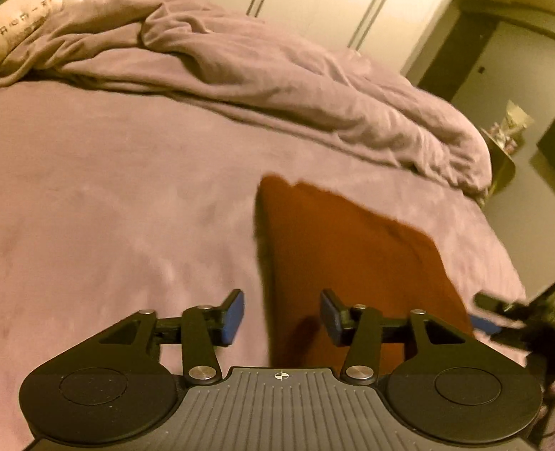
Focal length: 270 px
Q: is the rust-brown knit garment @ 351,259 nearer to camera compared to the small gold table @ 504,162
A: Yes
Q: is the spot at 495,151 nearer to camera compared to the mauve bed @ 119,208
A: No
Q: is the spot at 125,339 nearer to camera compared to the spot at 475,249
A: Yes
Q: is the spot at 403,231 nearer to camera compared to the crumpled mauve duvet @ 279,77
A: Yes
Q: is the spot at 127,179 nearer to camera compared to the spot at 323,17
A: Yes
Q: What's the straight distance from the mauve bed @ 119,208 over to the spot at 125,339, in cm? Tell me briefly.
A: Estimated: 21.2 cm.
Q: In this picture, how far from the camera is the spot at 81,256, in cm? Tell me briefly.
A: Around 19.5 cm.
